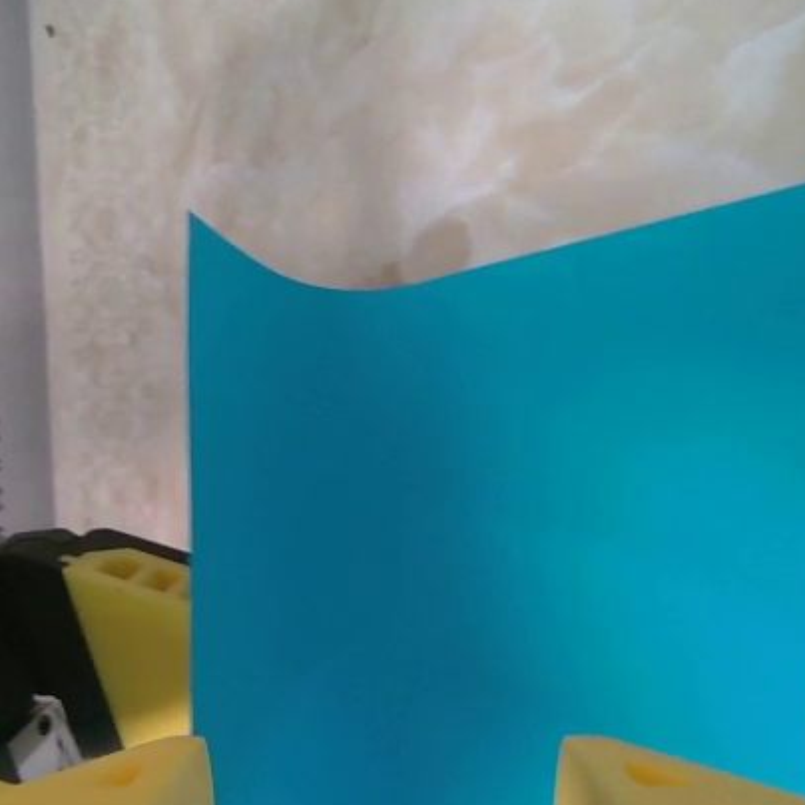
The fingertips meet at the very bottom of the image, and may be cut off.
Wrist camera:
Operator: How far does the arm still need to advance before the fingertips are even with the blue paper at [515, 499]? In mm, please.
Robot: 98mm
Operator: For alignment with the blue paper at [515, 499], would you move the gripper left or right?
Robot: Right
